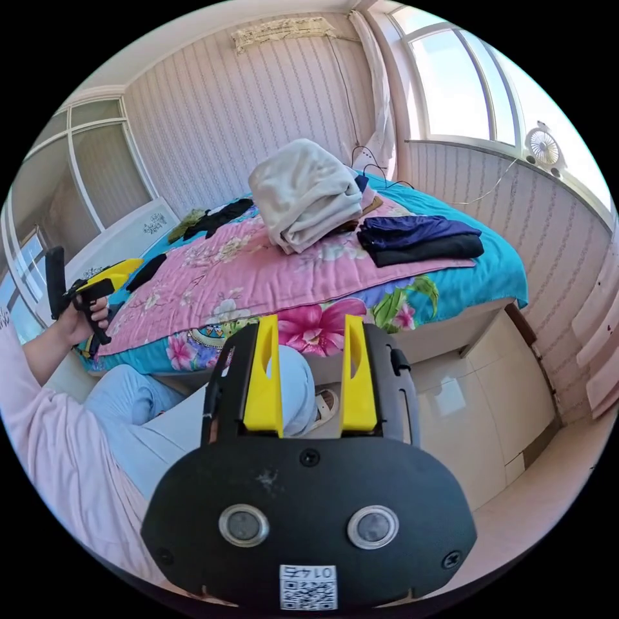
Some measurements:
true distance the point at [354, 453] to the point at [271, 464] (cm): 2.5
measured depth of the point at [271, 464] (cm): 4.2
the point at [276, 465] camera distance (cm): 4.2
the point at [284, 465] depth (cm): 4.2
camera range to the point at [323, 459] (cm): 4.4
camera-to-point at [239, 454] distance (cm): 4.4
